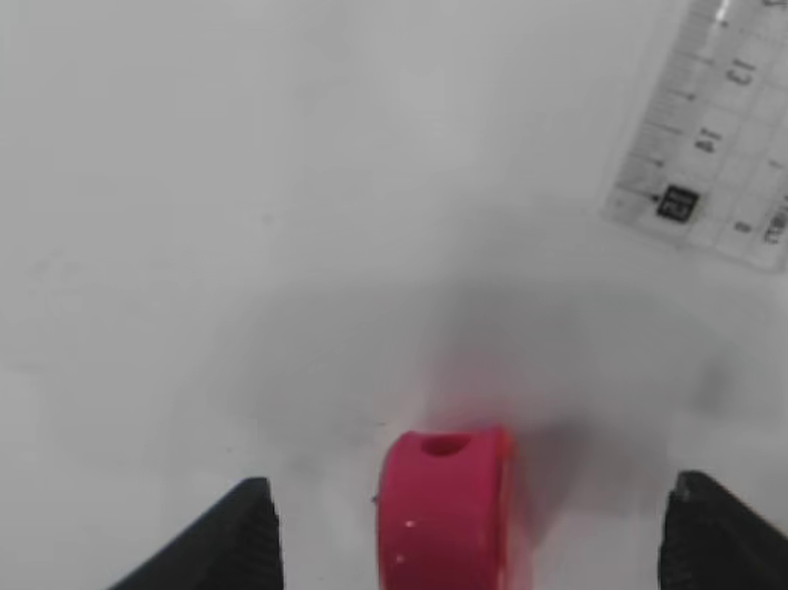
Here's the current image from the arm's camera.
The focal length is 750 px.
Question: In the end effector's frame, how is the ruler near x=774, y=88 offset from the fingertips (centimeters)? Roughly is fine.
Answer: Right: 4 cm, then up: 6 cm, then forward: 1 cm.

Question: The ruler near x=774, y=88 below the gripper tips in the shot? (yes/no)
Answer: No.

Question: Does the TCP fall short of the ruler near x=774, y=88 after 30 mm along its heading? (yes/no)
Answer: No.

